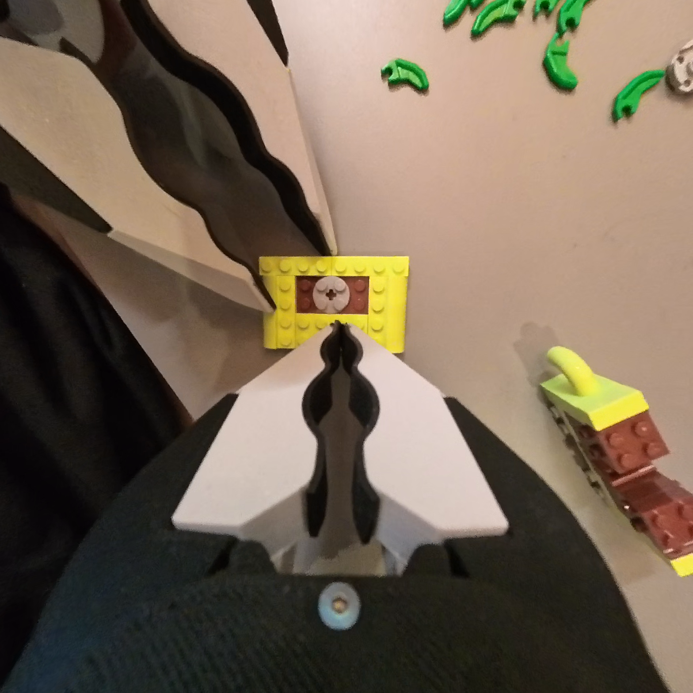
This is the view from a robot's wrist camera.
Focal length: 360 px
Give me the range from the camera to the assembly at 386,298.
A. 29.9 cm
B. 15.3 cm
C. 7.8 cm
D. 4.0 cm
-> B
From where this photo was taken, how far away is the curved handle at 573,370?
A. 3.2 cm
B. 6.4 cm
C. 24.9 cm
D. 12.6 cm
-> D
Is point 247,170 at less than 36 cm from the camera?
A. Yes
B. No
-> A
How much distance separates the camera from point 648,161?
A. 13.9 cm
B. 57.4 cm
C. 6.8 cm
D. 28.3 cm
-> A
